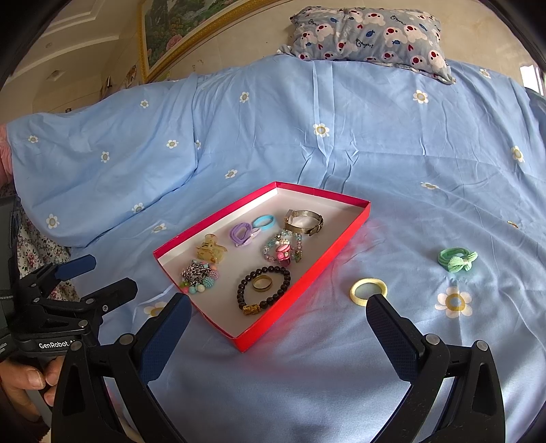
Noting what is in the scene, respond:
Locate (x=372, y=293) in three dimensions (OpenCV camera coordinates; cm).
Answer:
(9.4, 5.9, 18.9)

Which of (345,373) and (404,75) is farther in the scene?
(404,75)

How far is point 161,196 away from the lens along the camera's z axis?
680mm

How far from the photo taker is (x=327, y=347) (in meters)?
0.150

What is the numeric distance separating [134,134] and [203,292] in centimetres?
81.1

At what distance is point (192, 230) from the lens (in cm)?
32.4

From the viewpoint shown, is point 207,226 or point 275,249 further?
point 207,226

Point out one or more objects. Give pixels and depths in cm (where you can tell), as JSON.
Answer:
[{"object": "yellow hair tie", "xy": [368, 290]}, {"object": "shallow red box", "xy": [328, 256], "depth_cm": 23.2}, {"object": "patterned pillow", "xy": [370, 34]}, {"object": "dark bead bracelet", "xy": [263, 290]}, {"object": "green bow tie", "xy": [456, 259]}]

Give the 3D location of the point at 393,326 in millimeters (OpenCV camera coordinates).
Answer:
(48, 38, 71)

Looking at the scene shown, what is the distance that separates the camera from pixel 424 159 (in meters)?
0.403

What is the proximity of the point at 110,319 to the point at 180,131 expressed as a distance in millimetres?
807

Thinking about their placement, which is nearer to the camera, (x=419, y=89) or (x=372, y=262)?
(x=372, y=262)

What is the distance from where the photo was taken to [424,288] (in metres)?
0.177

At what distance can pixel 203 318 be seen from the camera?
0.201m

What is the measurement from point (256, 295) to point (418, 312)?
169 millimetres

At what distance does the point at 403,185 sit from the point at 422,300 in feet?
0.968

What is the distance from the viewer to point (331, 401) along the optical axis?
0.107 meters

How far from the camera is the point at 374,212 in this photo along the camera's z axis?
1.086ft
